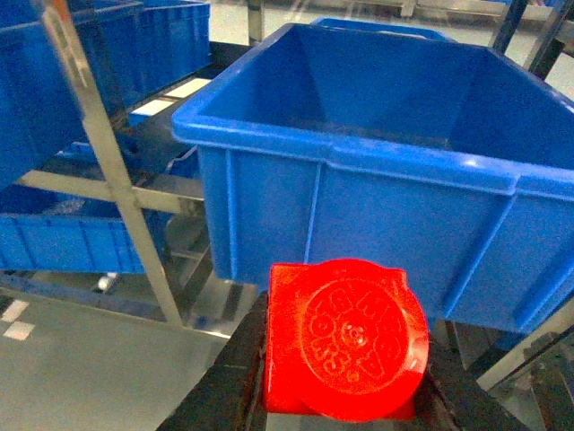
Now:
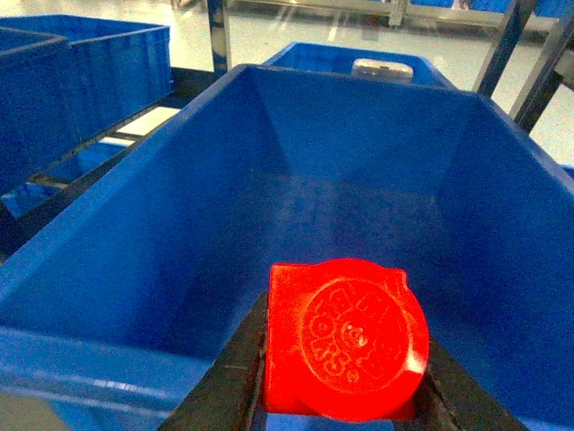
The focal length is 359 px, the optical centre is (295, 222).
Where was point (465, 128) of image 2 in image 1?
[474, 77]
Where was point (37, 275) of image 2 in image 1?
[209, 107]
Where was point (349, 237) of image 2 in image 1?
hidden
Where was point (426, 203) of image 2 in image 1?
[440, 144]
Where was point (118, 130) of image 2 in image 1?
[166, 94]
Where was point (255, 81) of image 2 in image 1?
[300, 37]
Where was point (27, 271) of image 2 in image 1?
[205, 102]
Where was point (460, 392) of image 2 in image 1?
on the gripper
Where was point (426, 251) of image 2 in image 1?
hidden
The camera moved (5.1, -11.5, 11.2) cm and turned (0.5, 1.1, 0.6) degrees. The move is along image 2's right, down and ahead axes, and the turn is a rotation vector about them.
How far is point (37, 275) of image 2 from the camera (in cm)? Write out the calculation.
In image 1: (209, 107)
Lens distortion: small
Without the rotation = (209, 107) rotated by (-0.5, -1.1, -0.6) degrees = (201, 111)
Shift in x = 201 - 37 = 164 px
Pixels from centre = 201 - 295 = -94 px
Depth = (focal length * move right - pixels from centre * move ahead) / shift = (359 * 5.1 - (-94) * 11.2) / 164 = (1830.9 - (-1052.8)) / 164 = 2883.7 / 164 = 17.6 cm
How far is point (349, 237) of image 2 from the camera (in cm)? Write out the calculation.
In image 1: hidden, so can't triangulate
Depth by eye ~ 48.8 cm
